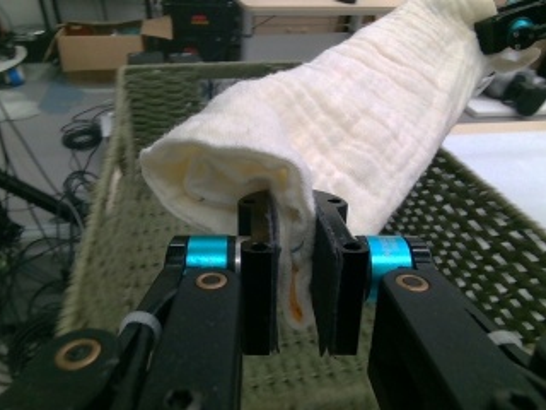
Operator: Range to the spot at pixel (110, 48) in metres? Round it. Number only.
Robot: 2.3
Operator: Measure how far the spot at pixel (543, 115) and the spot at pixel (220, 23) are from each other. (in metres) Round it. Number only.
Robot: 2.2
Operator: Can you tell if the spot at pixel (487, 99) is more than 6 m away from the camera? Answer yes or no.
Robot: No.
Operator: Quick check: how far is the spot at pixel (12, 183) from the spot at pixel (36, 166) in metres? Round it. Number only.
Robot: 0.7
